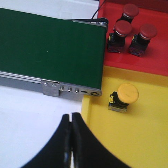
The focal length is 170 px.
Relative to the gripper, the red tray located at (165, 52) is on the right.
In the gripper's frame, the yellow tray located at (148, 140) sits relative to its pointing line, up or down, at 0.16 metres down.
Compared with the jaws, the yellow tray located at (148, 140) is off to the right.
